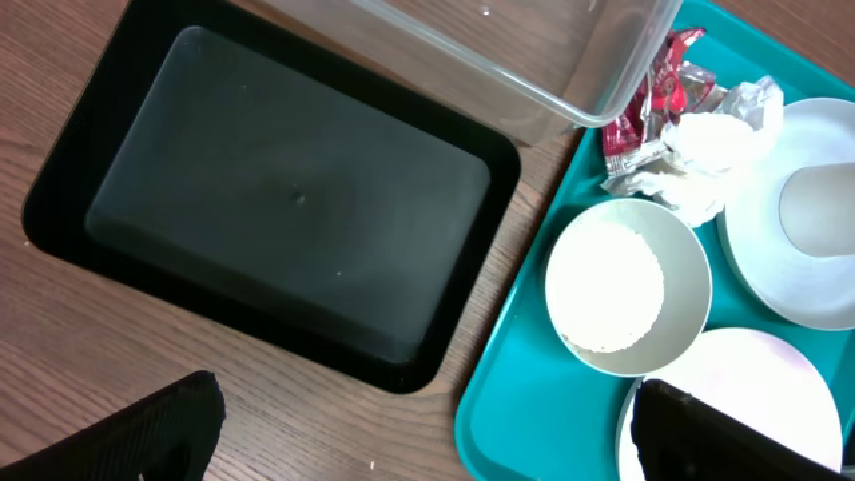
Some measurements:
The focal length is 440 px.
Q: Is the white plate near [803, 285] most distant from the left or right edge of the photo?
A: left
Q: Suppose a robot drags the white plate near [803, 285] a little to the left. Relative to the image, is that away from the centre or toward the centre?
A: toward the centre
